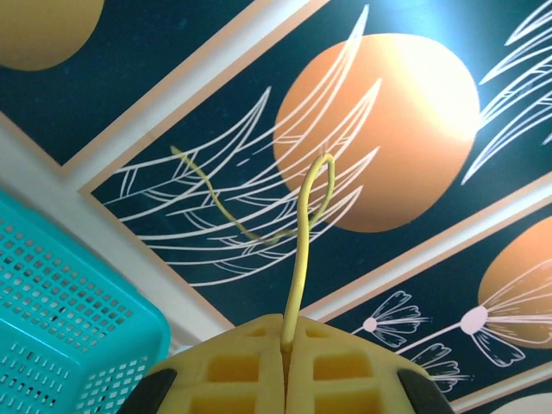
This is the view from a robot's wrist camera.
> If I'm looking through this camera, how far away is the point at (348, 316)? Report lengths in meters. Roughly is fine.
0.51
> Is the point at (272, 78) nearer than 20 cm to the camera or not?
nope
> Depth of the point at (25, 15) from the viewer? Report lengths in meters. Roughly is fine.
0.32
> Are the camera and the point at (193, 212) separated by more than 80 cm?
nope
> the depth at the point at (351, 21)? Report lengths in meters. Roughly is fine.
0.33
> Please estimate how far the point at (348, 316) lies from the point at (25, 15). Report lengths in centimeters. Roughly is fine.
52
